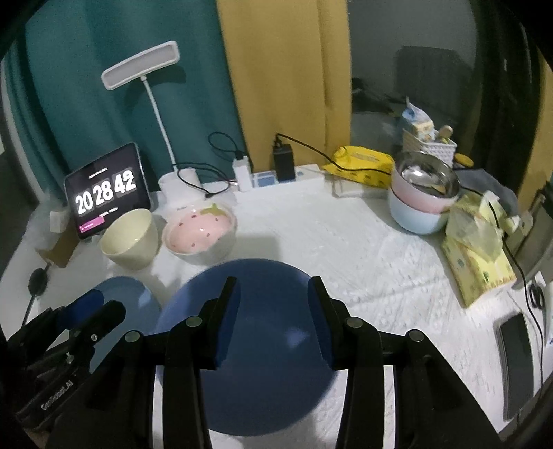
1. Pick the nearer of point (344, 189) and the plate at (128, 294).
the plate at (128, 294)
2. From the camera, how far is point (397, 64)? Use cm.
about 47.7cm
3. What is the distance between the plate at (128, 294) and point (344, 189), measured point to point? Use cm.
about 41.9cm
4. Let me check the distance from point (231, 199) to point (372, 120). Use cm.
about 53.8cm
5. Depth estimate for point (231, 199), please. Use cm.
about 44.7cm
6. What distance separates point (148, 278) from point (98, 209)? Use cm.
about 26.4cm
